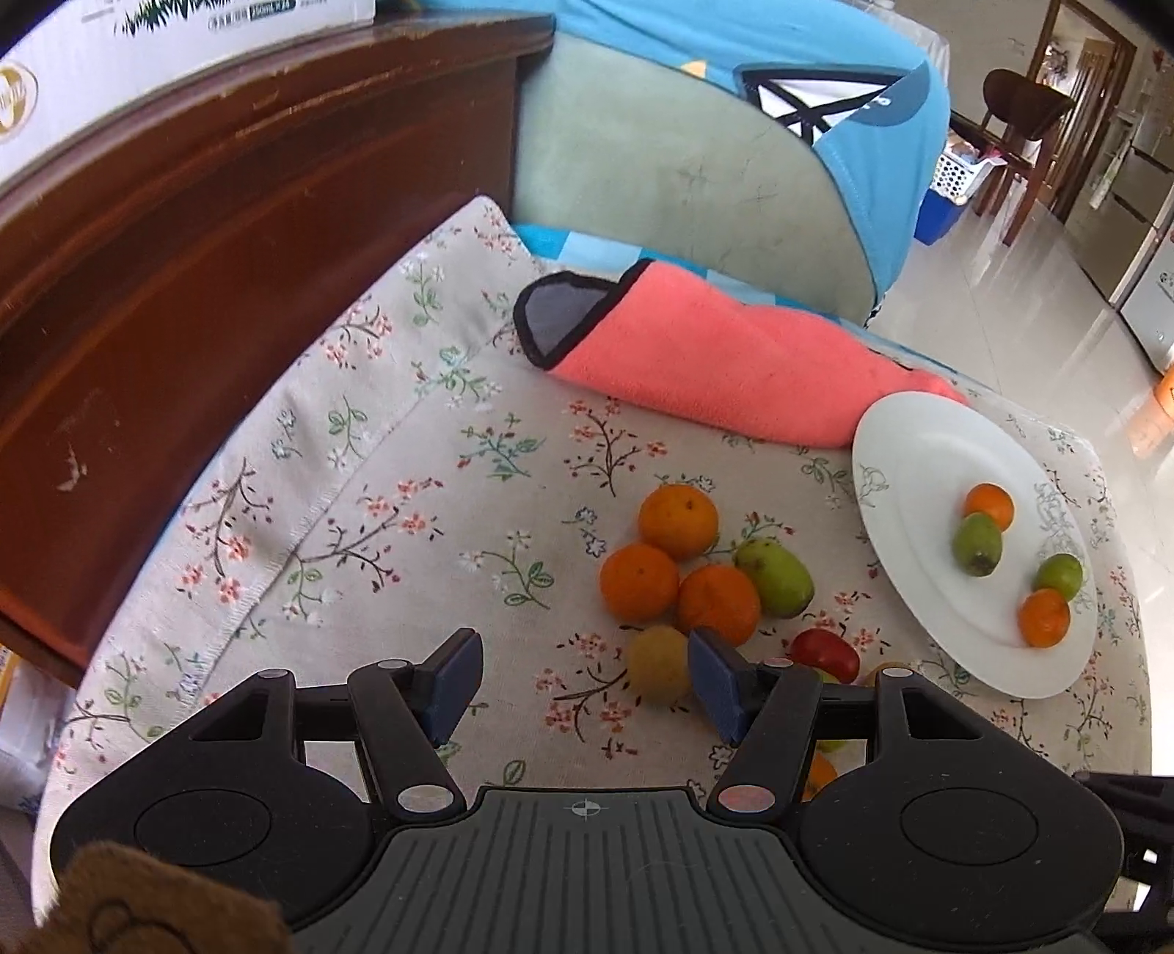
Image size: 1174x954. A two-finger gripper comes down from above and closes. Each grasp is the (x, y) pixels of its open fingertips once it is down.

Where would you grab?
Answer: [[942, 509], [1003, 562]]

